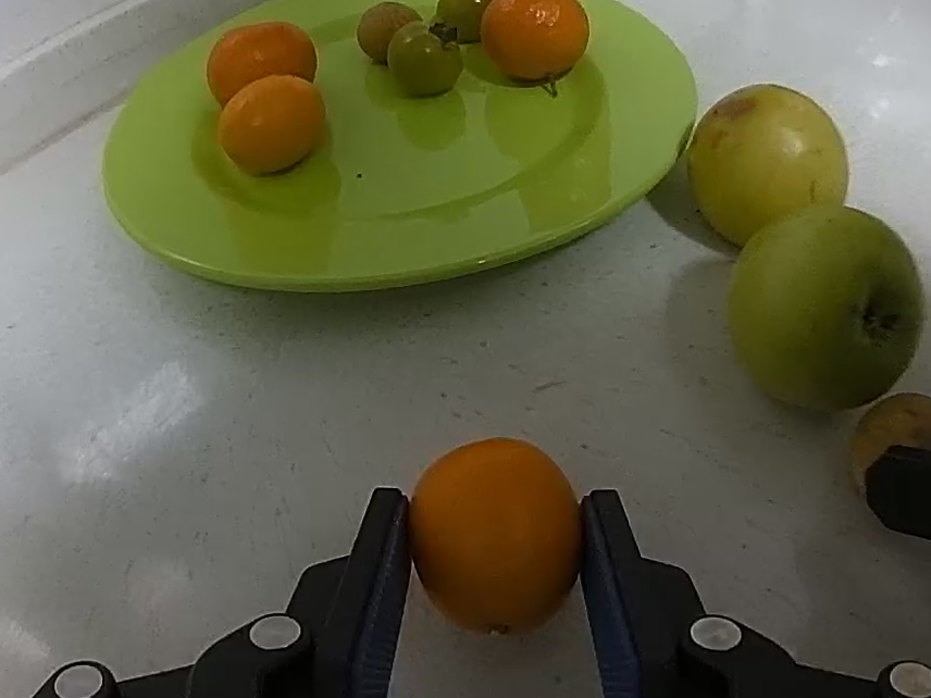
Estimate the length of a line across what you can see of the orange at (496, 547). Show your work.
True span ≈ 3.5 cm
Edge pixels: (487, 439), (504, 634)
Apparent span = √((504 − 487)² + (634 − 439)²) = 196 px
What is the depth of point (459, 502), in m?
0.109
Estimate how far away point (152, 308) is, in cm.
19.0
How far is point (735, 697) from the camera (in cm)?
6.6
